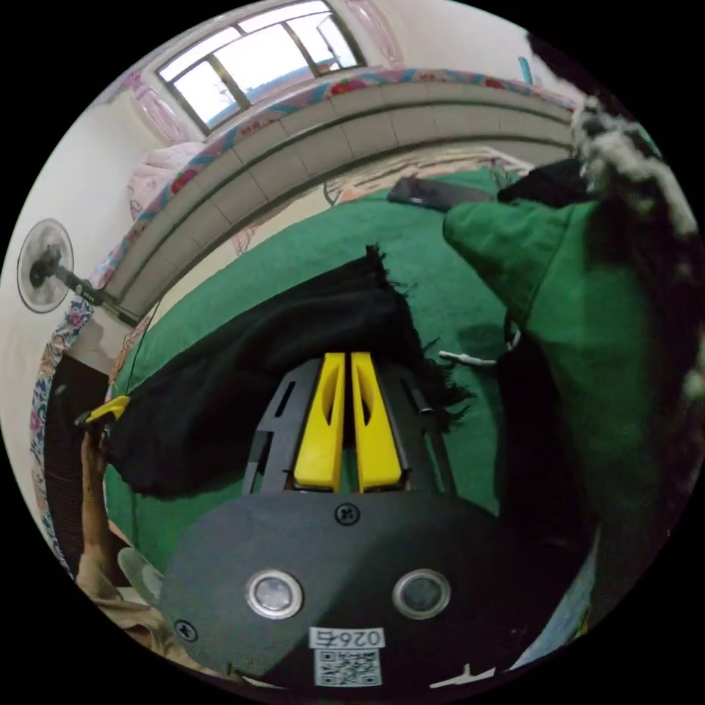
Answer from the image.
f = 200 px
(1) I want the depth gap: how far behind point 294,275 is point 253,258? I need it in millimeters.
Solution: approx. 73 mm
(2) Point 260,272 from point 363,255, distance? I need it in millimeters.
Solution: approx. 212 mm
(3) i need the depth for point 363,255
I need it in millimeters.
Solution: approx. 285 mm
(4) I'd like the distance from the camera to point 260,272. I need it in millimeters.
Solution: approx. 359 mm
